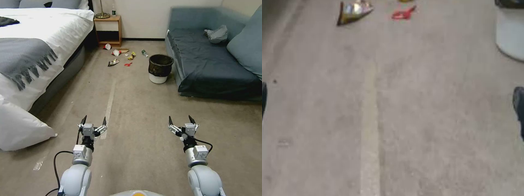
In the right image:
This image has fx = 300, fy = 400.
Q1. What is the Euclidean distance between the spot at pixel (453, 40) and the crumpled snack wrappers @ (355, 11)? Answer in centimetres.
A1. 42.7

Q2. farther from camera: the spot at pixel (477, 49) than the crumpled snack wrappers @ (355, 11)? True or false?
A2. false

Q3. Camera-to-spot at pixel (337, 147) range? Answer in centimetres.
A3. 66.4

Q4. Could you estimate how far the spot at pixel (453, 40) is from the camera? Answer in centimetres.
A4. 105.2

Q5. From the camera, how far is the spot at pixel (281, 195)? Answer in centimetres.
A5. 56.2

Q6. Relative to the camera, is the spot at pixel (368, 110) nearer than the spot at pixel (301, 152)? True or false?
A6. false

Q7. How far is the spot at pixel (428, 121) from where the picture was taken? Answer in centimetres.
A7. 73.4

